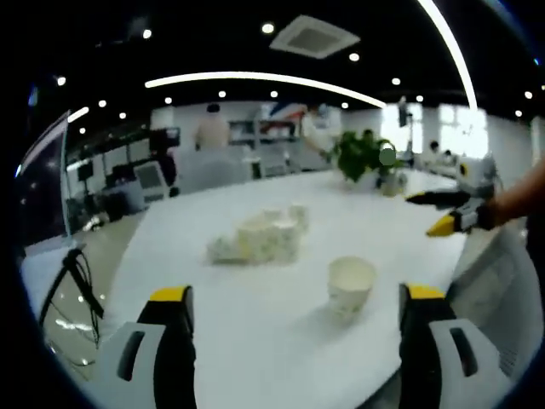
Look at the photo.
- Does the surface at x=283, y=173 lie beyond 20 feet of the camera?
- No.
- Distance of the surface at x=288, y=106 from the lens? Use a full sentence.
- The distance from the camera to the surface at x=288, y=106 comes out to 17.3 feet.
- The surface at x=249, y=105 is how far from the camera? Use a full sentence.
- The range from the camera to the surface at x=249, y=105 is 15.4 feet.
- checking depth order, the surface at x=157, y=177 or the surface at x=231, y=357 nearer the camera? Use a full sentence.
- Of the surface at x=157, y=177 and the surface at x=231, y=357, the camera is closer to the surface at x=231, y=357.
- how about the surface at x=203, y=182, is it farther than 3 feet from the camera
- Yes.
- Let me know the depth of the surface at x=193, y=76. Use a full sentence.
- Measured from the camera, the surface at x=193, y=76 is 8.1 feet away.
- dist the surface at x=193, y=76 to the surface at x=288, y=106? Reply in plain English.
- Straight-line distance, the surface at x=193, y=76 to the surface at x=288, y=106: 11.2 feet.
